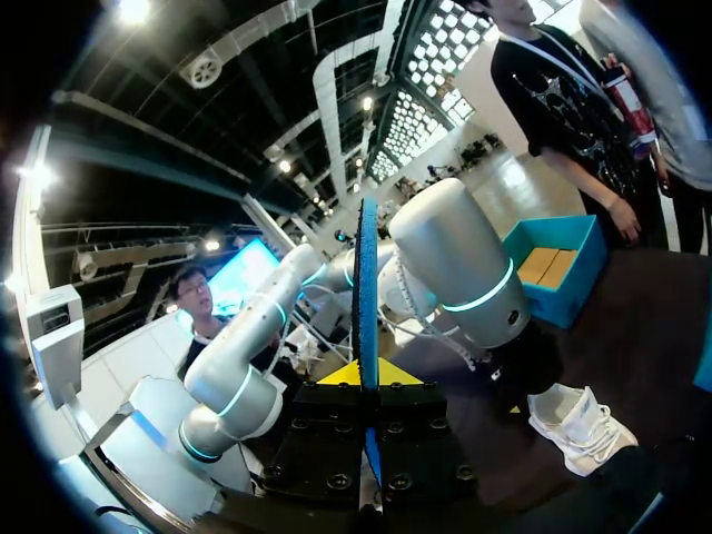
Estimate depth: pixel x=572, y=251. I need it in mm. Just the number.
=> 574
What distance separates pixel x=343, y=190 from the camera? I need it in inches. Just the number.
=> 302.9
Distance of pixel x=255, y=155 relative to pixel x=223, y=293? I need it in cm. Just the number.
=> 579.8
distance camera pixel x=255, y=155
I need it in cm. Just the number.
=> 560.4
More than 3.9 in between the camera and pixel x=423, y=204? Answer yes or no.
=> yes
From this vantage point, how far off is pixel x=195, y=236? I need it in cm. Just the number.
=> 571.0
